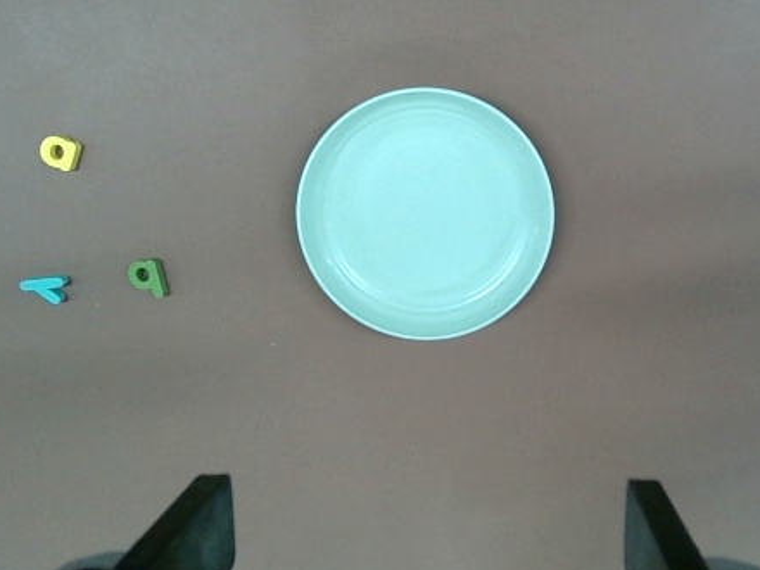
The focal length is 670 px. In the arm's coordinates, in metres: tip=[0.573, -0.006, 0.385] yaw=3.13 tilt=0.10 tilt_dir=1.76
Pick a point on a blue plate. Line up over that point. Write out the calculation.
Blue plate: pixel (427, 209)
Where the gripper would land: (451, 222)
Error right in the image ≈ -0.018 m
Error up in the image ≈ 0.011 m
Image right, in the arm's axes = (cos(yaw), sin(yaw)) = (cos(3.13), sin(3.13)) = (-1.000, 0.012)
Image up, in the arm's axes = (-sin(yaw), cos(yaw)) = (-0.012, -1.000)
Move = error right × image right + error up × image up = -0.018 × (-1.000, 0.012) + 0.011 × (-0.012, -1.000) = (0.018, -0.011) m
New position = tip + move = (0.573, -0.006) + (0.018, -0.011) = (0.591, -0.017) m
Length of the move = √(0.018² + (-0.011)²) = 0.021 m
Lined up already (within 0.02 m)? 0.021 ≥ 0.02, so no
